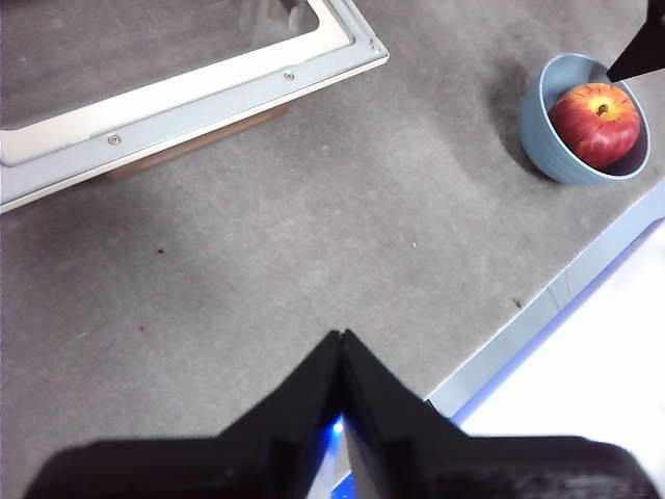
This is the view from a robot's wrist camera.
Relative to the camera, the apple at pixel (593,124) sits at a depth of 396 millimeters.
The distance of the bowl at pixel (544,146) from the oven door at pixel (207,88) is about 275 millimeters.
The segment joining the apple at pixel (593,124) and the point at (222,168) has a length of 305 millimeters.
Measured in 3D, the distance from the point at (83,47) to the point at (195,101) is 105 millimeters.
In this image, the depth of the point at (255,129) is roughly 352 millimeters.
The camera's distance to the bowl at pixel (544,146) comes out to 398 millimeters.
